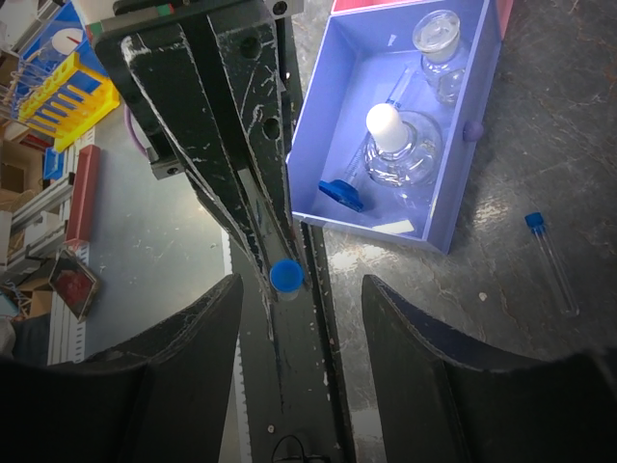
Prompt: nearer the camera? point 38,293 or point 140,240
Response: point 140,240

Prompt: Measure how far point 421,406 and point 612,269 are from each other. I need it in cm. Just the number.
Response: 30.7

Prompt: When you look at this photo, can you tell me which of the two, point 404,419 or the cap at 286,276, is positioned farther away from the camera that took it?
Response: cap at 286,276

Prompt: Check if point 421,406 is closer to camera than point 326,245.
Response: yep

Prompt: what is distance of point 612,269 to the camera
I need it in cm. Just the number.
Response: 29.0

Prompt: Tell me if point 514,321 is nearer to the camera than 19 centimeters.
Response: nope

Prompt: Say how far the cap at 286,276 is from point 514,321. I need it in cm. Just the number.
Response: 25.6

